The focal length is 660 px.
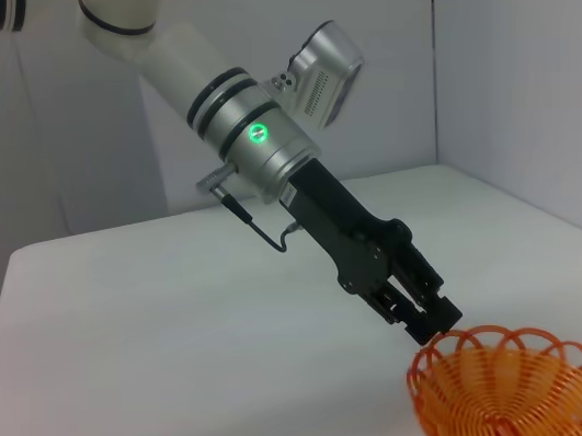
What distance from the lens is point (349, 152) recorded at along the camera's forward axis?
963 millimetres

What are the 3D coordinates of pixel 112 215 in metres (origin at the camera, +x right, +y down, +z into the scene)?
(-0.324, -0.005, 1.215)

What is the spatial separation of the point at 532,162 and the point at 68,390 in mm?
552

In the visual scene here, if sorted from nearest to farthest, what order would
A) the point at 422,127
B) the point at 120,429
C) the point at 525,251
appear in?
the point at 120,429 → the point at 525,251 → the point at 422,127

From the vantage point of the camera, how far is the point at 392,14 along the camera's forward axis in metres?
0.913

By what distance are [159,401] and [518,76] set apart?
21.05 inches

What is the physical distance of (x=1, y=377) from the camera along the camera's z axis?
568mm

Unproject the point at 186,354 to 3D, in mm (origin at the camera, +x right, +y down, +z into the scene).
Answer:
(-88, 116, 564)

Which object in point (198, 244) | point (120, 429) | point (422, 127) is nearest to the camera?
point (120, 429)

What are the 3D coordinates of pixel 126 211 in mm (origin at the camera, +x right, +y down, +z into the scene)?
(-299, -11, 1219)

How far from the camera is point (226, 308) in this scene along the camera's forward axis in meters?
0.634

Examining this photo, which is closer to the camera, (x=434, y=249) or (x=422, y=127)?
(x=434, y=249)

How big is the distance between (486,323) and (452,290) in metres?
0.064

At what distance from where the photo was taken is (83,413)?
50.3cm

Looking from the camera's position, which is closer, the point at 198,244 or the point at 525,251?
the point at 525,251

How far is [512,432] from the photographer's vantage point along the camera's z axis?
16.22 inches

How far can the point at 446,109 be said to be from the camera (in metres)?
0.942

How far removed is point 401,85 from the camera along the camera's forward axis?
95.0 cm

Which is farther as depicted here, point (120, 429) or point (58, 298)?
point (58, 298)

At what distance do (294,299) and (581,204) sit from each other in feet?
1.057

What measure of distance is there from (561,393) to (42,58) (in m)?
0.967

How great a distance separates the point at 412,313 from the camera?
0.431m

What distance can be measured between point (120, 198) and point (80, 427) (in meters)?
0.761
